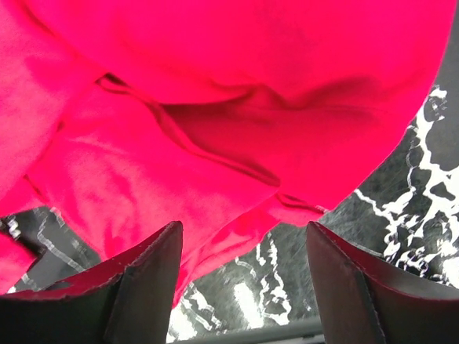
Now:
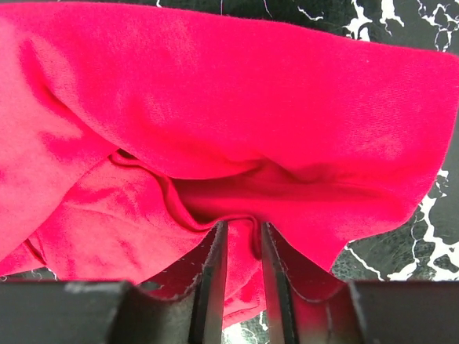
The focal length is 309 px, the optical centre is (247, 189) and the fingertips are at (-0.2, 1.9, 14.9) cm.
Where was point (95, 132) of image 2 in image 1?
[79, 54]
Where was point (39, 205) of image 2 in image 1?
[33, 137]
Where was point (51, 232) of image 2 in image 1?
[48, 167]
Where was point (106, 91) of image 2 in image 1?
[86, 7]
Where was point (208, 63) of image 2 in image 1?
out of view
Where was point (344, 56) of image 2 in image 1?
out of view
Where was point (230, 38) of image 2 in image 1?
out of view
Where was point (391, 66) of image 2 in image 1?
out of view
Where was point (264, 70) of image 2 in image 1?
out of view
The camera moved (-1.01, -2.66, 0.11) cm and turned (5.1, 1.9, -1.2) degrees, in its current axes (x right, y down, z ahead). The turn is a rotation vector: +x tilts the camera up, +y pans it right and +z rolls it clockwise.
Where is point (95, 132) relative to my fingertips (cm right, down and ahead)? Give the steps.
Match in image 1: (79, 54)
Lens distortion: small
With the camera's turn undone = (79, 54) rotated by (-5.1, -1.9, 1.2) degrees = (74, 80)
Shift in y = 80 - 132 = -52 px
Pixels from centre = 80 - 189 = -109 px
Depth = (focal length * move down - pixels from centre * move ahead) / shift = (309 * (-2.66) - (-109) * 0.11) / (-52) = (-821.94 - (-11.99)) / (-52) = -809.95 / (-52) = 15.6 cm
Right of the camera ≈ -7.8 cm
Down from the camera ≈ -3.0 cm
Offset = (right, down, depth) - fingertips = (-7.8, -3.0, 15.6) - (-0.2, 1.9, 14.9) = (-7.6, -4.9, 0.7) cm
Is that point where the fingertips would close? no
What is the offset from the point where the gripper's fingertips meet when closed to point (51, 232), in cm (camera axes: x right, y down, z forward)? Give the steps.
Match in image 1: (48, 167)
Lens distortion: small
With the camera's turn undone = (48, 167) rotated by (-5.1, -1.9, 1.2) degrees = (34, 190)
Shift in y = 190 - 232 = -42 px
Pixels from centre = 190 - 189 = 1 px
Depth = (focal length * move down - pixels from centre * move ahead) / shift = (309 * (-2.66) - 1 * 0.11) / (-42) = (-821.94 - 0.11) / (-42) = -822.05 / (-42) = 19.6 cm
Right of the camera ≈ -12.6 cm
Down from the camera ≈ 2.7 cm
Offset = (right, down, depth) - fingertips = (-12.6, 2.7, 19.6) - (-0.2, 1.9, 14.9) = (-12.4, 0.8, 4.7) cm
Is that point where the fingertips would close? no
